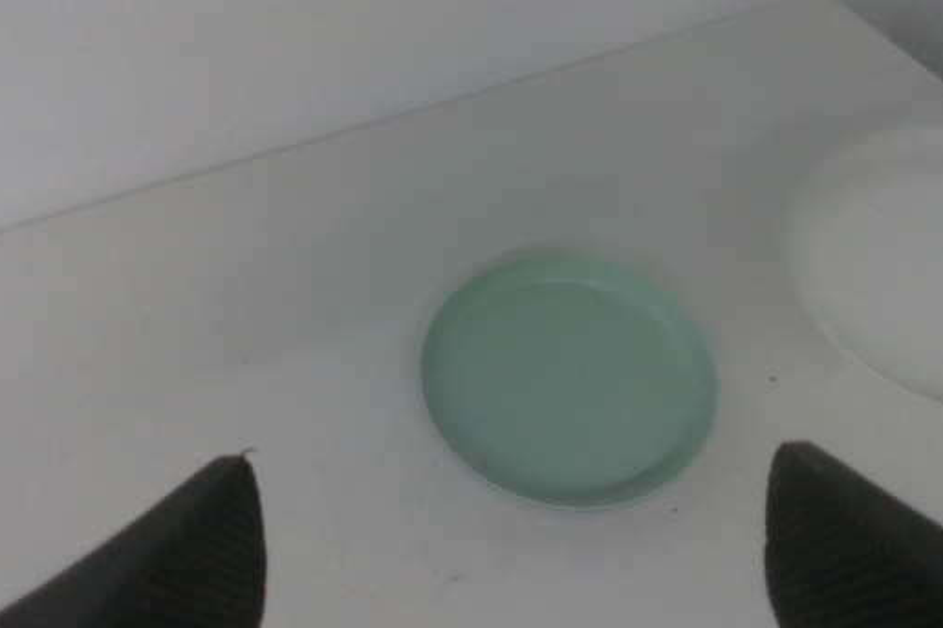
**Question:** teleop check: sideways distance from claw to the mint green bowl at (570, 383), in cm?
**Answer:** right 5.0 cm

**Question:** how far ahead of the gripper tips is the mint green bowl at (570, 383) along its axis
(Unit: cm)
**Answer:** 37.0 cm

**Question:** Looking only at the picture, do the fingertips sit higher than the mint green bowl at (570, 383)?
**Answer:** no

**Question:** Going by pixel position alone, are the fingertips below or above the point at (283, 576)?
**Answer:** above

